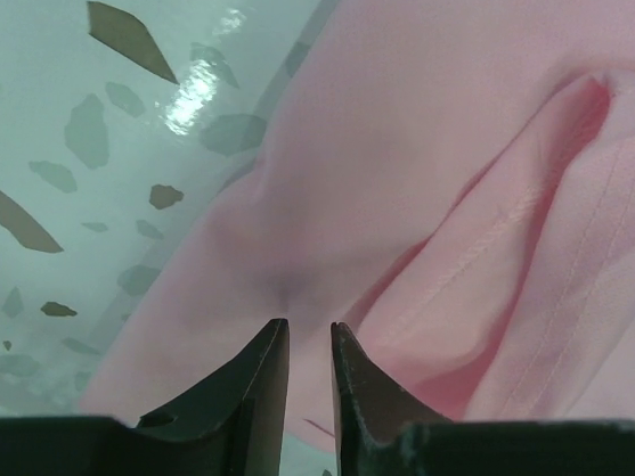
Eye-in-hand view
**Find the distance between the point at 625,191 and the point at 295,133.
A: 9.3 cm
B: 5.0 cm**
A

**Estimate the distance between the camera and the point at 315,302.
A: 30.4 cm
B: 15.6 cm**
B

**From this vantage point, how far off is the point at 41,133?
A: 37.2 cm
B: 61.9 cm
C: 22.4 cm
D: 13.5 cm**
D

**Depth to the point at 295,133, please.
A: 12.6 cm
B: 1.3 cm
C: 6.0 cm
D: 2.8 cm**
A

**The point at 625,191 or the point at 18,187: which one is farther away from the camera?
A: the point at 18,187
B: the point at 625,191**
A

**What's the camera depth reading for the point at 591,298?
A: 13.0 cm
B: 24.9 cm
C: 6.8 cm
D: 47.7 cm**
A

**The point at 591,298 from the point at 315,302, distance?
A: 8.8 cm
B: 20.8 cm
C: 32.1 cm
D: 13.5 cm**
A

**Check: the point at 481,27 nearer than 23 cm to camera?
A: Yes
B: No**
A

